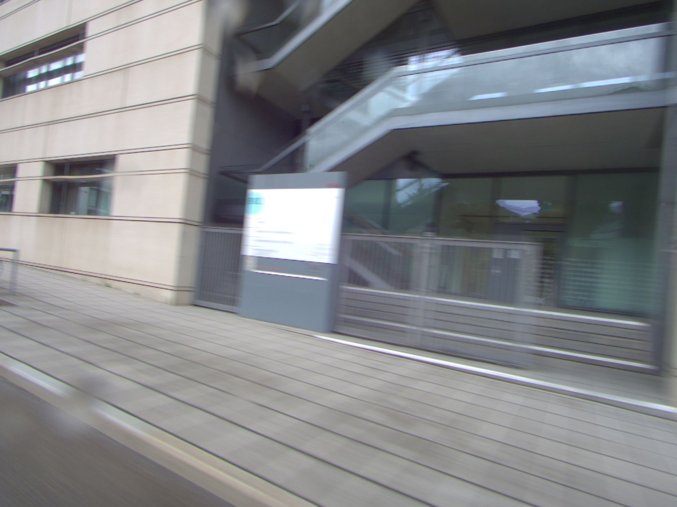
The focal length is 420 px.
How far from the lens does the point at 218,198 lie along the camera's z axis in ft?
44.8

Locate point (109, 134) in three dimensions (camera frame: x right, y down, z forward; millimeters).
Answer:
(-6626, -3307, 11982)

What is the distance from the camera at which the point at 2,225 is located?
14957 millimetres

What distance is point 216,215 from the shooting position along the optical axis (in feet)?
42.9

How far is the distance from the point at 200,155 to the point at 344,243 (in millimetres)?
4702

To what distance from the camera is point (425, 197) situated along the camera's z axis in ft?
47.4

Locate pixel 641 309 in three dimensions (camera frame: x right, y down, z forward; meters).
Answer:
(6.75, 1.20, 9.48)

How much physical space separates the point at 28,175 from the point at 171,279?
8406mm

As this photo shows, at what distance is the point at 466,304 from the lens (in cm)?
1024

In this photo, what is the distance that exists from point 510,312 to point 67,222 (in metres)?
12.9

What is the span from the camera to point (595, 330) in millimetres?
8661

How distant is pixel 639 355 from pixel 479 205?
747 centimetres

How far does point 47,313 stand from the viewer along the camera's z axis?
22.5 feet

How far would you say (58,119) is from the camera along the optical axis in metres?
13.5

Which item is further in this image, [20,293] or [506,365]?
[20,293]

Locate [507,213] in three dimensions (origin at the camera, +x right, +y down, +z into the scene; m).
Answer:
(6.03, -1.38, 15.14)

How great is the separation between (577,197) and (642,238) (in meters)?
1.89

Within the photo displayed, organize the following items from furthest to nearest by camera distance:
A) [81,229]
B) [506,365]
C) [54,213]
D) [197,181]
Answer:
[54,213]
[81,229]
[197,181]
[506,365]

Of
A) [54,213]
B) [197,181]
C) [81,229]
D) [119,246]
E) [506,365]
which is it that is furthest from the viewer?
[54,213]

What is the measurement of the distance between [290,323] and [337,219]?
91.3 inches

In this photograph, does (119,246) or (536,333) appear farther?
(119,246)

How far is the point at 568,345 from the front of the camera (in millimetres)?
8335
